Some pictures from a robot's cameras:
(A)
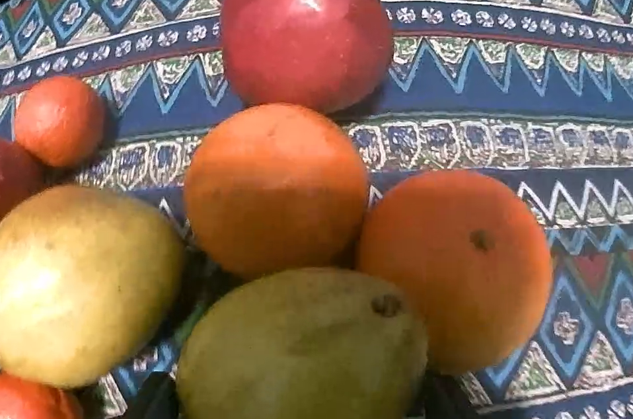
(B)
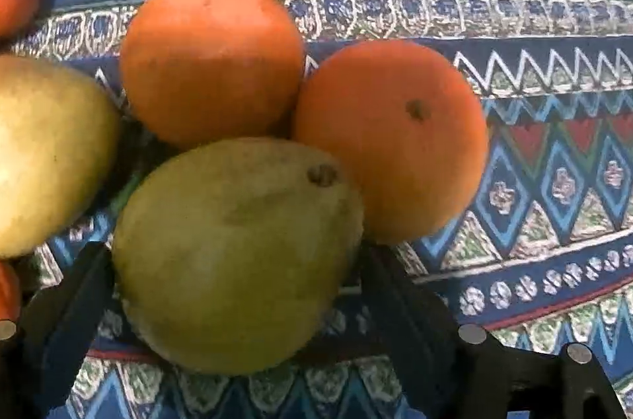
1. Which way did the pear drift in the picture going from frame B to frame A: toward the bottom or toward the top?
toward the bottom
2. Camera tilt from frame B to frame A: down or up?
up
